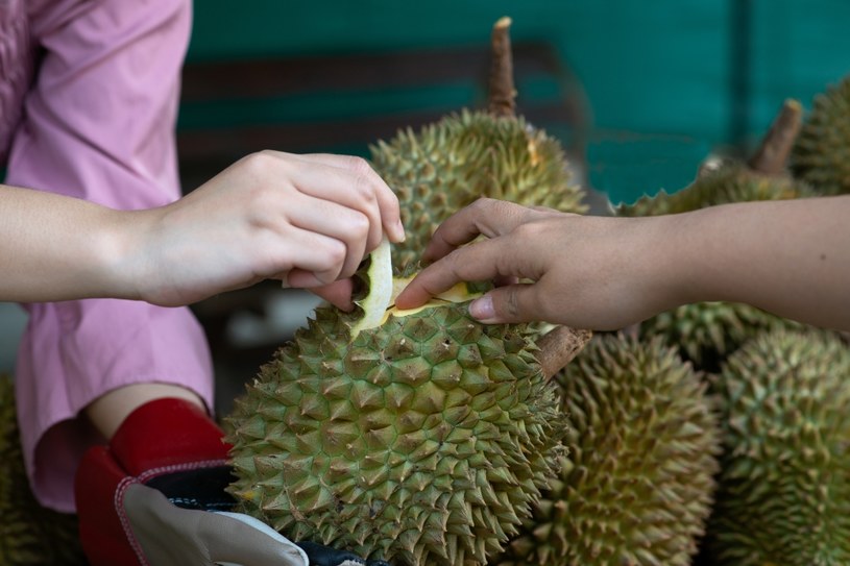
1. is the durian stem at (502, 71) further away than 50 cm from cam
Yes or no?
yes
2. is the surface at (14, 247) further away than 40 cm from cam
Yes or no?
yes
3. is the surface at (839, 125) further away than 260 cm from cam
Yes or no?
no
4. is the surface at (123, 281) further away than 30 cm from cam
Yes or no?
yes
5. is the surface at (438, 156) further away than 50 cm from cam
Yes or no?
yes
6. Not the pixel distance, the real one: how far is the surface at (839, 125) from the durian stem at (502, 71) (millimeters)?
about 338 mm
